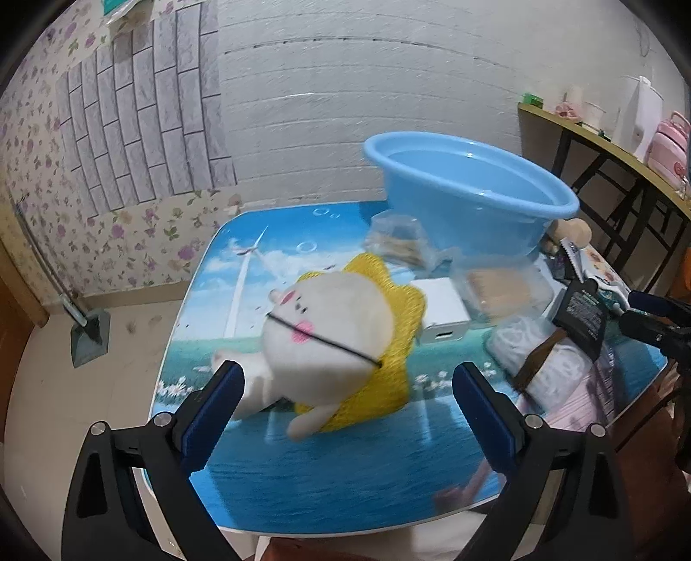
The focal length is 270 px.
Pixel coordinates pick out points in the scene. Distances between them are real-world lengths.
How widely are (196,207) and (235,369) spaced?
0.795m

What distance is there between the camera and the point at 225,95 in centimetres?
49.2

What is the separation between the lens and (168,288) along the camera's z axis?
898 mm

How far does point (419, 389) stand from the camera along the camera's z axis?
160 mm

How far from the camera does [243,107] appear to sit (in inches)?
20.85

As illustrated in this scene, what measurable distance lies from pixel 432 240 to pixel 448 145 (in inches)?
8.12

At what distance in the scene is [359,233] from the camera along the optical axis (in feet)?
0.963

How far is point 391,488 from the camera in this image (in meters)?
0.114

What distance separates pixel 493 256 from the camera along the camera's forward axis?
8.61 inches

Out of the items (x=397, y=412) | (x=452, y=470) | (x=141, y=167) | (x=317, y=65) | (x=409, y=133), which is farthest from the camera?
(x=141, y=167)

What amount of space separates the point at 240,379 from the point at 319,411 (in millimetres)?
43

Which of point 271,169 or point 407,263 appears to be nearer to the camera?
point 407,263

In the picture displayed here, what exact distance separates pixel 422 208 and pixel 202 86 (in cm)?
67.1

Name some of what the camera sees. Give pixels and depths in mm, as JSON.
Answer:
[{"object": "plush toy", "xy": [328, 337], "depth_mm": 123}]

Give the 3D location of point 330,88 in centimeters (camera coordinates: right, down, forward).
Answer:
(-4.3, -50.9, 53.3)

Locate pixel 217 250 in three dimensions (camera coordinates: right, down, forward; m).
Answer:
(-0.148, -0.043, 0.277)

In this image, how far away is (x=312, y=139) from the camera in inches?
24.85
